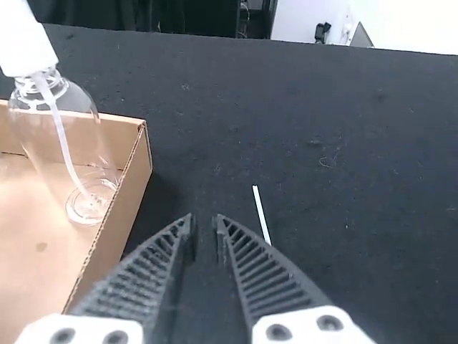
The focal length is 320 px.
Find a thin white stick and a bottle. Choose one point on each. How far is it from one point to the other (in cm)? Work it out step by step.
Thin white stick: pixel (255, 186), depth ≈ 24.1 cm
Bottle: pixel (53, 115), depth ≈ 16.4 cm
Offset across the image ≈ 11.6 cm
Depth offset = 24.1 - 16.4 = 7.7 cm
Distance = sqrt(offset across the image^2 + depth offset^2) = sqrt(11.6^2 + 7.7^2) = 13.9 cm
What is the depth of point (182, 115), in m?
0.283
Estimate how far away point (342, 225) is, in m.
0.224
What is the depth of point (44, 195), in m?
0.228
